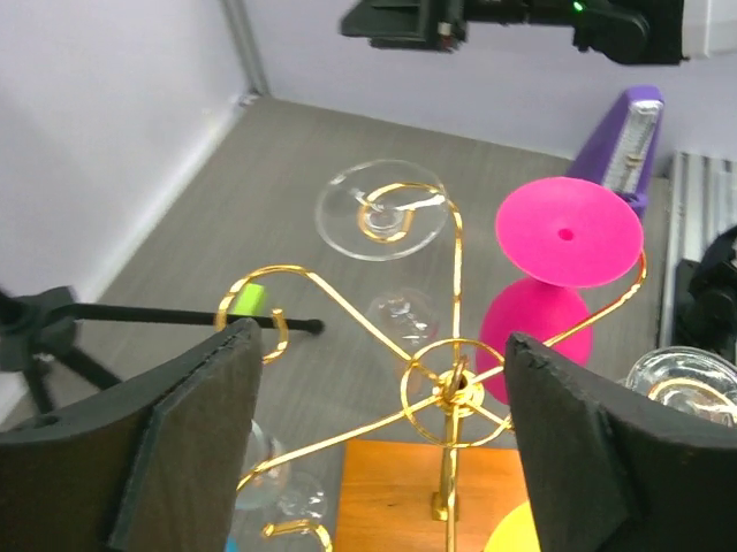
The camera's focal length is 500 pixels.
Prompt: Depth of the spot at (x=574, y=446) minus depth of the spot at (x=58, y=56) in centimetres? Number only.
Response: -49.3

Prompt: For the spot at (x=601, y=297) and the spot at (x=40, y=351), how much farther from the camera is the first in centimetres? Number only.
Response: 26.7

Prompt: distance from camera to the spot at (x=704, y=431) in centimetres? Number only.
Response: 6.8

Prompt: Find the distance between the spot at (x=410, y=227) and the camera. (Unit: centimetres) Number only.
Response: 28.7

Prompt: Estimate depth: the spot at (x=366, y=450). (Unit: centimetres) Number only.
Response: 52.4

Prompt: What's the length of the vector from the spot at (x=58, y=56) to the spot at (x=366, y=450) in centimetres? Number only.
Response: 56.5

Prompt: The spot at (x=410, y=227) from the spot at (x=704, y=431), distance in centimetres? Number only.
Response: 22.5

